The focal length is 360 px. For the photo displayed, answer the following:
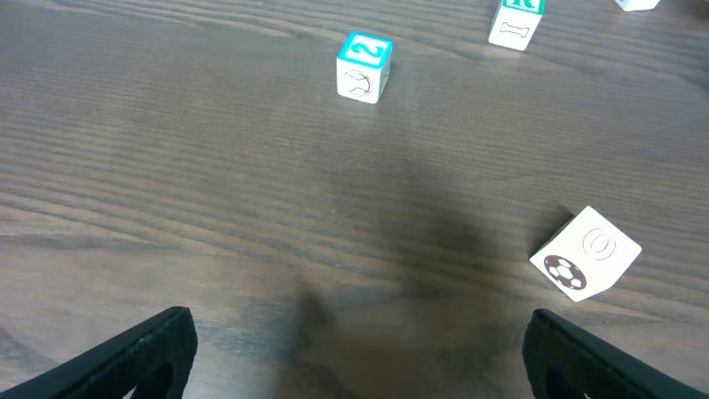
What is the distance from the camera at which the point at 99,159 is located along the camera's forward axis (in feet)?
0.719

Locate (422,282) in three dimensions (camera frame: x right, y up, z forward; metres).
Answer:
(0.034, -0.043, 0.187)

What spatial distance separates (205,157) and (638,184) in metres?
0.268

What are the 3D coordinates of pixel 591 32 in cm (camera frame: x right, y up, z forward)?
(19.1, 13.7, 29.2)

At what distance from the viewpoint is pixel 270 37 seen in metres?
0.278

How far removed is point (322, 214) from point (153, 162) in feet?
0.363

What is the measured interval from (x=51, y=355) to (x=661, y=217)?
0.330 meters

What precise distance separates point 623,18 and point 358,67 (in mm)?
251

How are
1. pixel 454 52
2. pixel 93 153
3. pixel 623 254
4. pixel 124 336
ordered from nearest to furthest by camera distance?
pixel 124 336, pixel 623 254, pixel 93 153, pixel 454 52

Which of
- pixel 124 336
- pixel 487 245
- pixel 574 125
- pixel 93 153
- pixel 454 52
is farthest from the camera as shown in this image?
pixel 454 52

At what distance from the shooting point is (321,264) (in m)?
0.190

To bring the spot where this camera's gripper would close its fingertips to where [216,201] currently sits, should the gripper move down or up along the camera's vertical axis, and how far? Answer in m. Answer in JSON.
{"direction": "up", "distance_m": 0.033}

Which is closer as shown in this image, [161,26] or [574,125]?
[574,125]

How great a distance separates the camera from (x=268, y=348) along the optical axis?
0.556 feet

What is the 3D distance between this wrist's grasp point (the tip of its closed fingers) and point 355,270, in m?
0.094

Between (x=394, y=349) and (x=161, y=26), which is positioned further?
(x=161, y=26)

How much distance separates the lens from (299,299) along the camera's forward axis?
0.595ft

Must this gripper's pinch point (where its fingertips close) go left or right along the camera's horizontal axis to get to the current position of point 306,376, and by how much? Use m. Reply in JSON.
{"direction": "left", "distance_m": 0.023}

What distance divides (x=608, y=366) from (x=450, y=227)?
0.139 m

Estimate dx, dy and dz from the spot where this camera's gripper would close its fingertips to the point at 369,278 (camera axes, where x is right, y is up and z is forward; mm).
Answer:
(7, -7, 92)

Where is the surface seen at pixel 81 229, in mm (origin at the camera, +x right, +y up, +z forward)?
(-152, -17, 196)

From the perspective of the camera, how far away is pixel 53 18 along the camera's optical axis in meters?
0.282

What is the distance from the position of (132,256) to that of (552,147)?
10.14 inches

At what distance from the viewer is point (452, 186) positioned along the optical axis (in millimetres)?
216

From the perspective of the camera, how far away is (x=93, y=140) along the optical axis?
0.225m

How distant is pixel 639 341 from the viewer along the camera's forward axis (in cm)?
17.5
